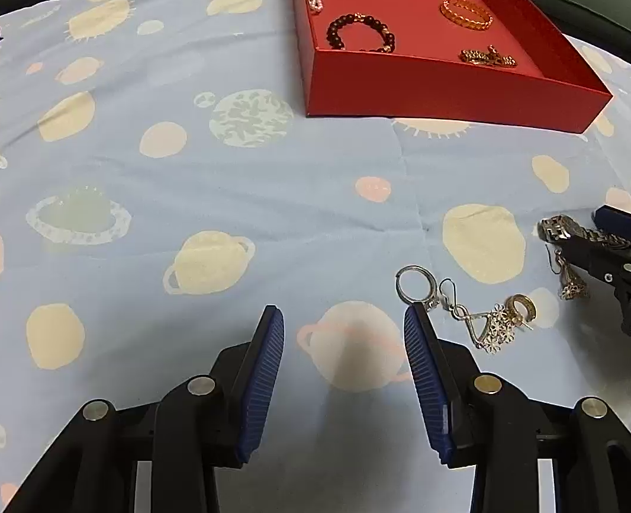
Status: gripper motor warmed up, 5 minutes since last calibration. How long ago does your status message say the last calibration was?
The last calibration was 5 minutes ago.
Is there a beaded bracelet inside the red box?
Yes, there is.
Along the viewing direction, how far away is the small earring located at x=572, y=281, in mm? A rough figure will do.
181 mm
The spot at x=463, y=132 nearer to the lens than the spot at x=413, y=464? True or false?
false
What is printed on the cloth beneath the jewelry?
The cloth has a print of planets and other round, space-themed shapes in pale colors.
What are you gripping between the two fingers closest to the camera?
Nothing, they're open and empty.
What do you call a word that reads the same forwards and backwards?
A word that reads the same in both directions is called a palindrome.
